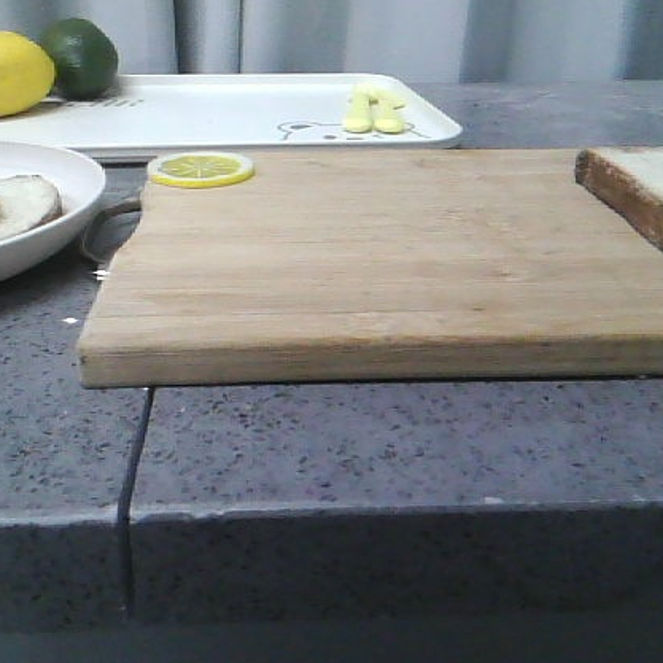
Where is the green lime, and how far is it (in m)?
(85, 59), 0.650 m
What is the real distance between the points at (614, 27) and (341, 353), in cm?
68.8
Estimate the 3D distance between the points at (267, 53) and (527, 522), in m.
0.653
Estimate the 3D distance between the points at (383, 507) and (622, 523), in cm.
6.5
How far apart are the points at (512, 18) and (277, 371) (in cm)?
72.4
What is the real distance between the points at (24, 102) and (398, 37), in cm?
39.7
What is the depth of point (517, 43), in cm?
86.7
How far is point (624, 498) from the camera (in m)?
0.210
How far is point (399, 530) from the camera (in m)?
0.210
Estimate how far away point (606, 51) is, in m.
0.805
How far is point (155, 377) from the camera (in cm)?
25.6
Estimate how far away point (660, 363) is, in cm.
26.2
